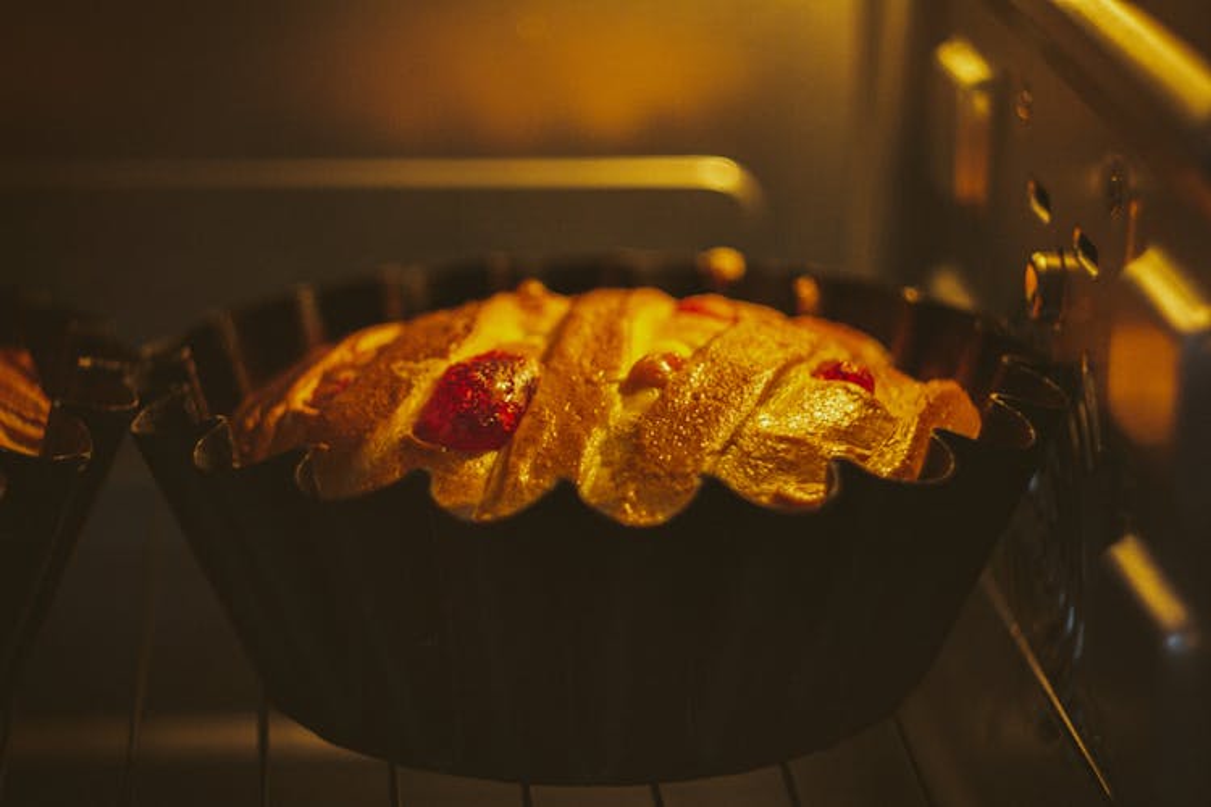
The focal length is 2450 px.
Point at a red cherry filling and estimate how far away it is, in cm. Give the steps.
Position in the image: (478, 402)
Endpoints: (422, 439), (535, 363)
Size in the image = sqrt((535 - 422)^2 + (439 - 363)^2) = 136 px
Physical size ≈ 1.7 cm
Depth = focal length * physical size / size in the image = 2450 * 1.7 / 136 = 30.6 cm
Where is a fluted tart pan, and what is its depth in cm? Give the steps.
Position in the image: (574, 577)
Endpoints: (192, 544), (980, 564)
Size in the image = sqrt((980 - 192)^2 + (564 - 544)^2) = 788 px
Physical size ≈ 9.4 cm
Depth = focal length * physical size / size in the image = 2450 * 9.4 / 788 = 29.2 cm
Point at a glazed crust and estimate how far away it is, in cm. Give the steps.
Position in the image: (606, 404)
Endpoints: (231, 417), (967, 404)
Size in the image = sqrt((967 - 231)^2 + (417 - 404)^2) = 736 px
Physical size ≈ 9.4 cm
Depth = focal length * physical size / size in the image = 2450 * 9.4 / 736 = 31.3 cm
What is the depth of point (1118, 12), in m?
0.27
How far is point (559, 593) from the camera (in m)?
0.28
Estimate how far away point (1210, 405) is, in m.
0.26
